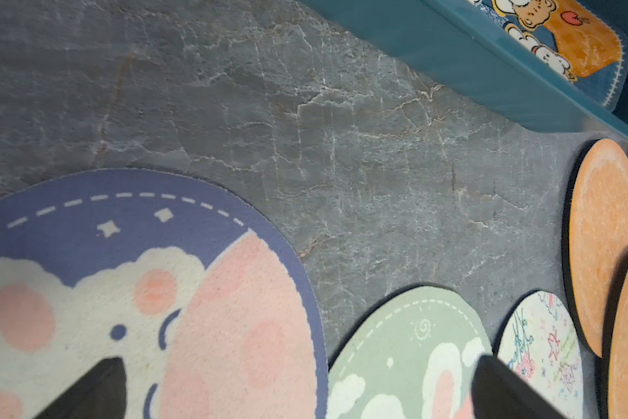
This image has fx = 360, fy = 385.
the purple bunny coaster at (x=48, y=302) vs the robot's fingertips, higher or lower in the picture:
higher
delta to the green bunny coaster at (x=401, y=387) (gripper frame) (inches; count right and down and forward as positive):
[+2.6, +4.4, +2.9]
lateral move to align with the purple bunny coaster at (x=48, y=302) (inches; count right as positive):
-3.1
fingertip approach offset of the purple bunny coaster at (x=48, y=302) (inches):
1.0
